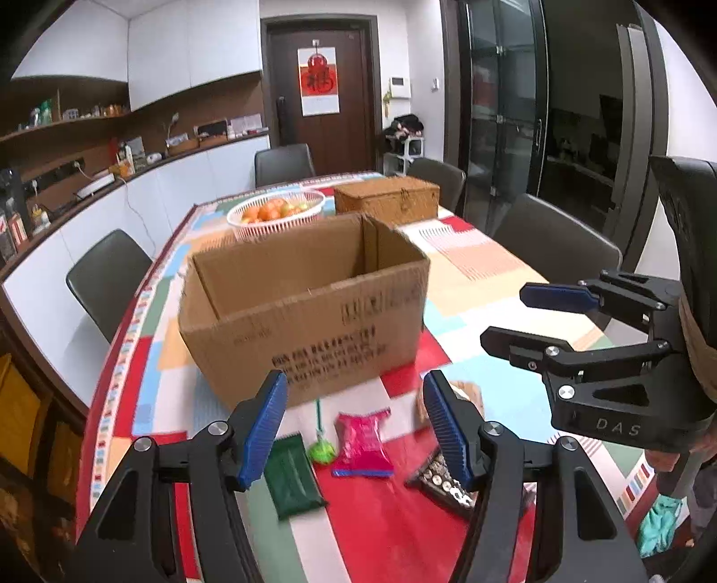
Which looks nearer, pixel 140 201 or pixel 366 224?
pixel 366 224

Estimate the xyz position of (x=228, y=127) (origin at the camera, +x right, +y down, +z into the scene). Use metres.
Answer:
(-0.977, -1.371, 1.642)

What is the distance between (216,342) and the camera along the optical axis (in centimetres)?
20.2

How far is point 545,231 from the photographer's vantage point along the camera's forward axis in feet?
1.860

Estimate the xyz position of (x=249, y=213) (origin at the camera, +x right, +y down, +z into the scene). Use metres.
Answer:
(-0.286, -0.248, 0.682)

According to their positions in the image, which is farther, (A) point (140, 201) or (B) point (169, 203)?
(B) point (169, 203)

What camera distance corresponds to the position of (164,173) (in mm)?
1483

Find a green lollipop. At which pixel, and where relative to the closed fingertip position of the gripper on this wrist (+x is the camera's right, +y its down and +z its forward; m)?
(321,448), offset (-0.032, 0.103, 0.108)

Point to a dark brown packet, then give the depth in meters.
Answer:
(442,484), 0.207 meters

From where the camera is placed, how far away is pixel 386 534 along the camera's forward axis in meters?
0.184

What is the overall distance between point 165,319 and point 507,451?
54.6cm

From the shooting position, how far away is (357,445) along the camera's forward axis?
9.25 inches

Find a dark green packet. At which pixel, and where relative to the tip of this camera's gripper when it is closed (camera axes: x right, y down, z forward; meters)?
(294, 480), offset (-0.059, 0.134, 0.092)

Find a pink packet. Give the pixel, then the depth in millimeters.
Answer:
(362,443), 235 millimeters

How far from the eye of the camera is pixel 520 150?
1218 mm

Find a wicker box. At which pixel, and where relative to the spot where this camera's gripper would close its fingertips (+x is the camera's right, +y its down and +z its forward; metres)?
(387, 199), offset (0.076, -0.283, 0.485)

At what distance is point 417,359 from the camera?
0.347m

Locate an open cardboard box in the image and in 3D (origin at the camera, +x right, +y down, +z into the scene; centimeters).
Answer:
(309, 305), at (-3.6, 0.0, 21.8)

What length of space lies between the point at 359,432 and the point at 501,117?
1.849m

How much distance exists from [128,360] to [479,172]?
6.886 feet

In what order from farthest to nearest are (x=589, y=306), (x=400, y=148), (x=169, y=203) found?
1. (x=400, y=148)
2. (x=169, y=203)
3. (x=589, y=306)

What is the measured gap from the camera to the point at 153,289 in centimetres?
50.3

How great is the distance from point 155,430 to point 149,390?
0.242 ft
